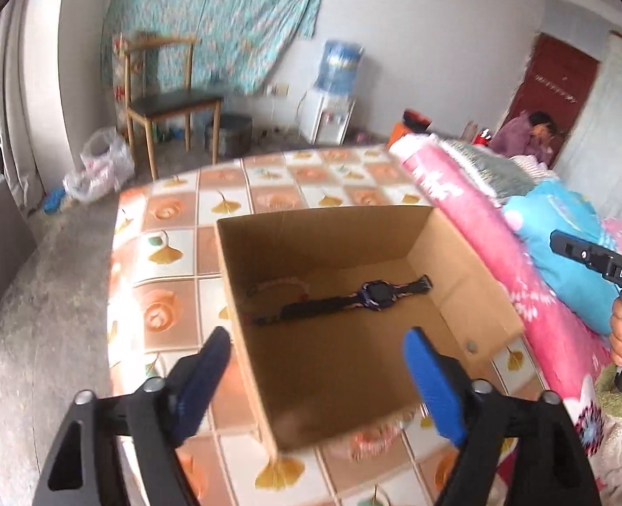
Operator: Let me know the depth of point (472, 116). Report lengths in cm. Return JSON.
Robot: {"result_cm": 208}
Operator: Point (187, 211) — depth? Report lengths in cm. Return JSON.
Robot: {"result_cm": 42}
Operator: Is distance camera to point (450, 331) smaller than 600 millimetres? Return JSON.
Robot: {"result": true}
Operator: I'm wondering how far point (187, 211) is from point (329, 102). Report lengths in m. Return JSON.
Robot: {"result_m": 1.48}
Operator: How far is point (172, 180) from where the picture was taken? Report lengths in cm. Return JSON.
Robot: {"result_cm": 47}
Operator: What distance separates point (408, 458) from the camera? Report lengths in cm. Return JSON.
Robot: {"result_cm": 22}
